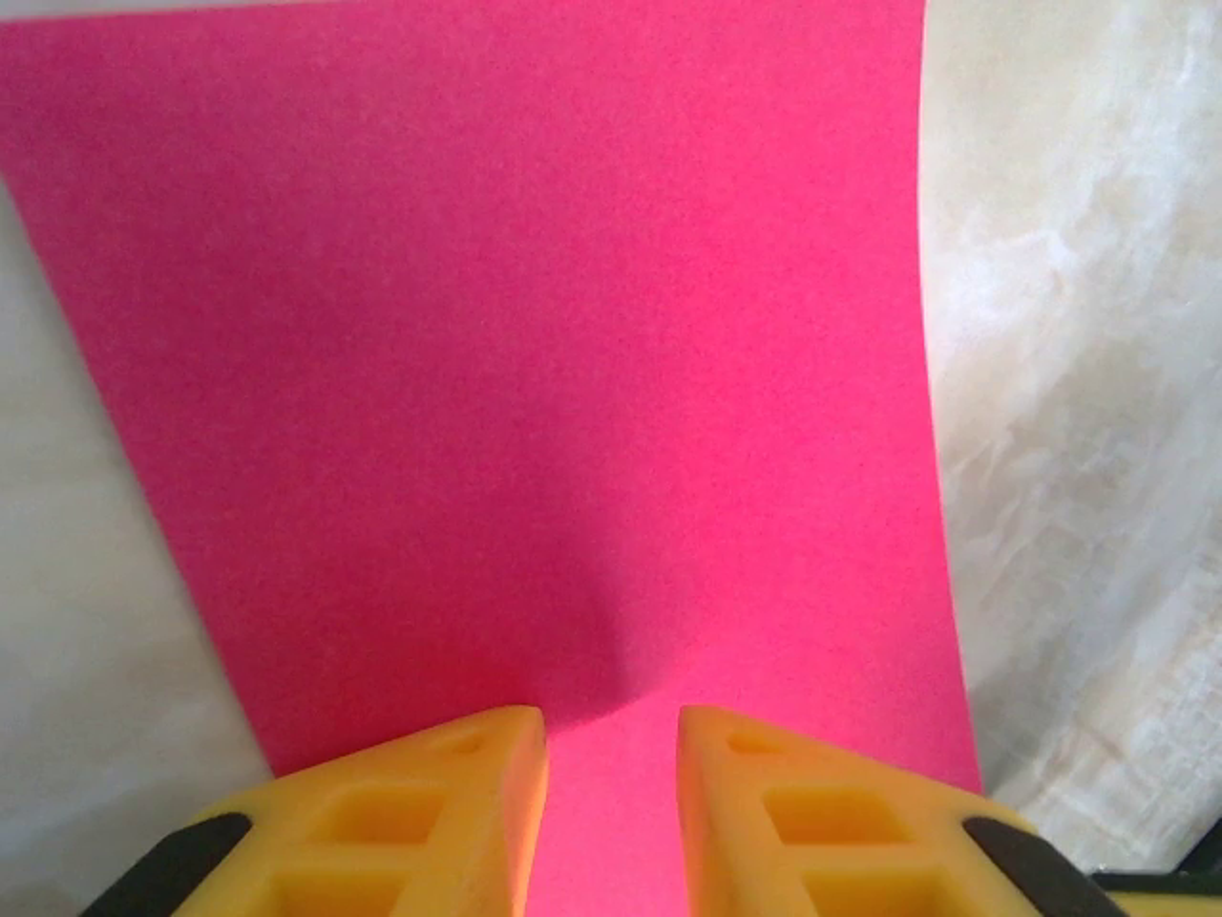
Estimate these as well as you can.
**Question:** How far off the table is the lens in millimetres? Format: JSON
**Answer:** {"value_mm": 66}

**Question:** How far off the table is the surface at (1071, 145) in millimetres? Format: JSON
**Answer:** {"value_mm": 0}

